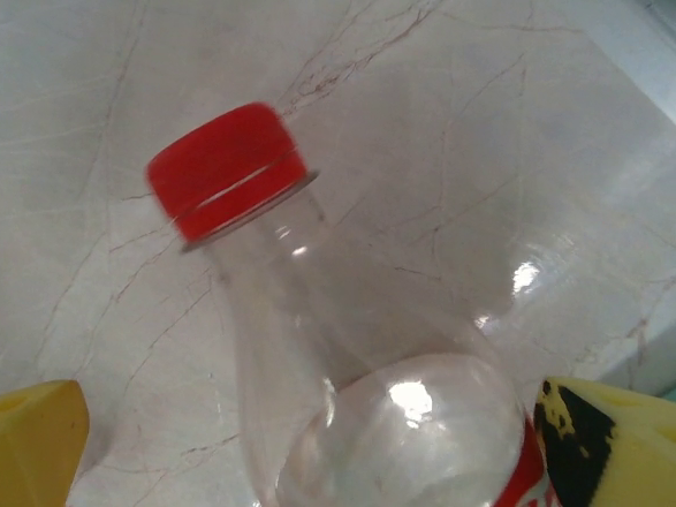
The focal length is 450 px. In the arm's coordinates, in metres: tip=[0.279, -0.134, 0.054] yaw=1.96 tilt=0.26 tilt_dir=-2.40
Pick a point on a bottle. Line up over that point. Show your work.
Bottle: at (414, 438)
Spot straight below the gripper: (320, 325)
Offset right in the image ≈ 0.024 m
Offset up in the image ≈ -0.017 m
Image right, in the arm's axes = (cos(yaw), sin(yaw)) = (cos(1.96), sin(1.96)) = (-0.379, 0.925)
Image up, in the arm's axes = (-sin(yaw), cos(yaw)) = (-0.925, -0.379)
Move = offset right × image right + offset up × image up = 0.024 × (-0.379, 0.925) + (-0.017) × (-0.925, -0.379) = (0.007, 0.029) m
Goal = tip + move = (0.279, -0.134) + (0.007, 0.029) = (0.286, -0.105) m
Distance to move = √(0.007² + 0.029²) = 0.030 m
Lined up already (within 0.02 m)? 0.030 ≥ 0.02, so no
